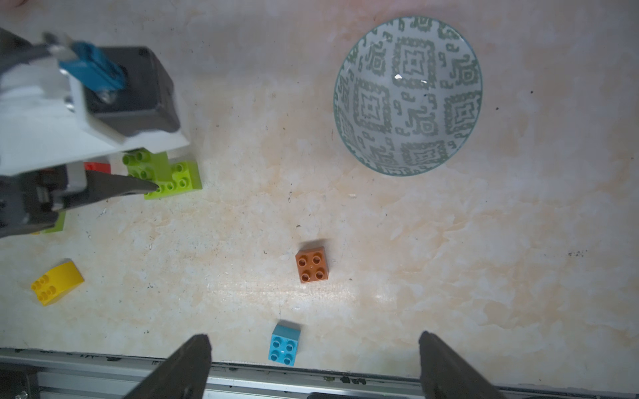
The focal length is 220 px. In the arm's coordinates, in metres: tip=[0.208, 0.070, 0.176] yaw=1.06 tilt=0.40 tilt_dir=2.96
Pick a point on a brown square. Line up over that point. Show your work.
Brown square: pixel (309, 258)
Going straight down, the gripper lands at: (335, 246)
Gap right in the image: about -0.028 m
Gap up in the image: about -0.010 m
Image right, in the arm's axes = (cos(yaw), sin(yaw)) = (cos(1.06), sin(1.06)) = (0.489, 0.872)
Image up, in the arm's axes = (-sin(yaw), cos(yaw)) = (-0.872, 0.489)
Move = gap right * image right + gap up * image up = -0.028 * (0.489, 0.872) + (-0.010) * (-0.872, 0.489) = (-0.005, -0.029) m
Target = tip + move = (0.208, 0.070) + (-0.005, -0.029) = (0.203, 0.041) m
Distance to move = sqrt((-0.005)^2 + (-0.029)^2) = 0.029 m
Already lined up (within 0.02 m)? 0.029 >= 0.02, so no
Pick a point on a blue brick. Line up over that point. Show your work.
Blue brick: pixel (285, 338)
Going straight down, the gripper lands at: (335, 246)
Gap right in the image: about -0.056 m
Gap up in the image: about -0.100 m
Image right, in the arm's axes = (cos(yaw), sin(yaw)) = (cos(1.06), sin(1.06)) = (0.489, 0.872)
Image up, in the arm's axes = (-sin(yaw), cos(yaw)) = (-0.872, 0.489)
Move = gap right * image right + gap up * image up = -0.056 * (0.489, 0.872) + (-0.100) * (-0.872, 0.489) = (0.060, -0.098) m
Target = tip + move = (0.208, 0.070) + (0.060, -0.098) = (0.268, -0.028) m
Distance to move = sqrt(0.060^2 + (-0.098)^2) = 0.115 m
Already lined up (within 0.02 m)? 0.115 >= 0.02, so no
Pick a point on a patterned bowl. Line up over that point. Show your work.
Patterned bowl: pixel (407, 97)
Going straight down, the gripper lands at: (335, 246)
Gap right in the image: about 0.066 m
Gap up in the image: about 0.142 m
Image right, in the arm's axes = (cos(yaw), sin(yaw)) = (cos(1.06), sin(1.06)) = (0.489, 0.872)
Image up, in the arm's axes = (-sin(yaw), cos(yaw)) = (-0.872, 0.489)
Move = gap right * image right + gap up * image up = 0.066 * (0.489, 0.872) + 0.142 * (-0.872, 0.489) = (-0.092, 0.127) m
Target = tip + move = (0.208, 0.070) + (-0.092, 0.127) = (0.116, 0.197) m
Distance to move = sqrt((-0.092)^2 + 0.127^2) = 0.157 m
Already lined up (within 0.02 m)? 0.157 >= 0.02, so no
